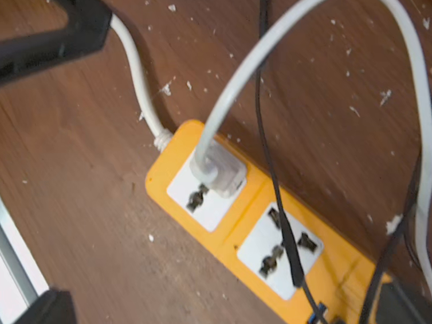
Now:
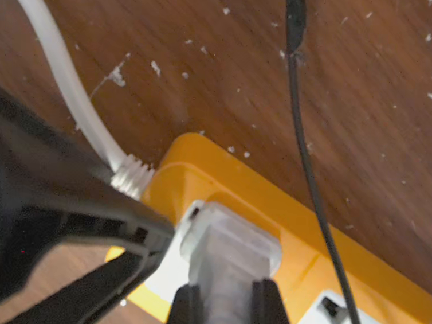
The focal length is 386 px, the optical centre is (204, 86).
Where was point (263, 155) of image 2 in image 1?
[249, 142]
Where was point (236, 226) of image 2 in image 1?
[218, 148]
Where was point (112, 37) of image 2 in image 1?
[167, 67]
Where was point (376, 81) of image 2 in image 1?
[317, 98]
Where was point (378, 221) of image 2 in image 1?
[321, 189]
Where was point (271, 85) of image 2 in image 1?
[255, 98]
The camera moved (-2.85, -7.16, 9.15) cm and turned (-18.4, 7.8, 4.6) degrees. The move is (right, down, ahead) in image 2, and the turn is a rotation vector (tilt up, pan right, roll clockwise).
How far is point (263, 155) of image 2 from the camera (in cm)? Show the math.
In image 1: (249, 142)
Lens distortion: small
Corrected for the turn = (249, 142) rotated by (18.4, -7.8, -4.6) degrees = (195, 15)
Disparity in y = 15 - 155 = -140 px
Pixels from centre = 15 - 86 = -71 px
Depth = (focal length * move down - pixels from centre * move ahead) / disparity = (386 * (-7.16) - (-71) * 9.15) / (-140) = (-2763.76 - (-649.65)) / (-140) = -2114.11 / (-140) = 15.1 cm
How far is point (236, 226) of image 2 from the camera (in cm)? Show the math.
In image 1: (218, 148)
Lens distortion: small, but non-square pixels can throw off triangulation
Depth by eye ~ 11.0 cm
